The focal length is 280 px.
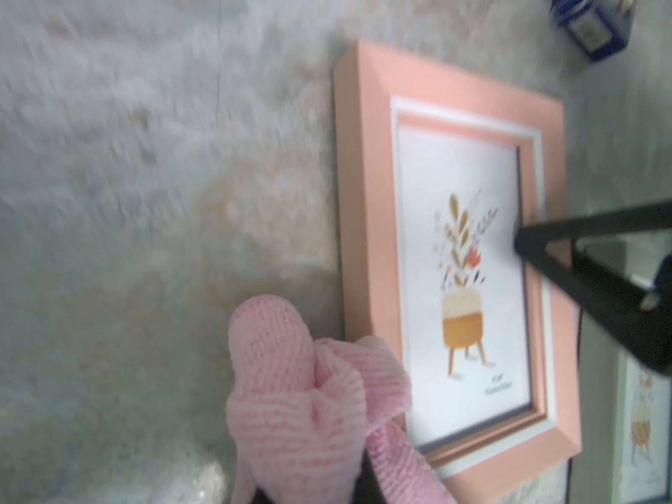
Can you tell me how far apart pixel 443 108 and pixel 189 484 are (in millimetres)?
179

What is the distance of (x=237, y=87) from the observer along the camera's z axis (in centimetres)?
11.3

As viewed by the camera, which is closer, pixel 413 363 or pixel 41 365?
pixel 41 365

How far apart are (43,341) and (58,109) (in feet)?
0.235

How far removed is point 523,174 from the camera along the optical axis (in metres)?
0.166

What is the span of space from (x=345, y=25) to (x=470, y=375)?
171mm

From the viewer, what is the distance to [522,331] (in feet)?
0.538

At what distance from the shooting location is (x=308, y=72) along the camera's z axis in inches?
5.02

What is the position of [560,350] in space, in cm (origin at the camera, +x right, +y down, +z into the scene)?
(12.2, 5.1, 16.5)

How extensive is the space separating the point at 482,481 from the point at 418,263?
99 mm

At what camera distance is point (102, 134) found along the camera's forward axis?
9.2cm

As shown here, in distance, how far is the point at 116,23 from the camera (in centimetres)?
9.6

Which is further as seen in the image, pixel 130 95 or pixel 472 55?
pixel 472 55

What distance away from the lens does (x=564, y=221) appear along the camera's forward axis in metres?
0.144

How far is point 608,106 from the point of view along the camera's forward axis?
243 millimetres

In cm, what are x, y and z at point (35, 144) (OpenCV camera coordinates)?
(-9.8, -3.3, 8.4)

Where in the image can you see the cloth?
(295, 393)

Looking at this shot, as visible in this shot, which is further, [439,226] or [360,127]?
[439,226]
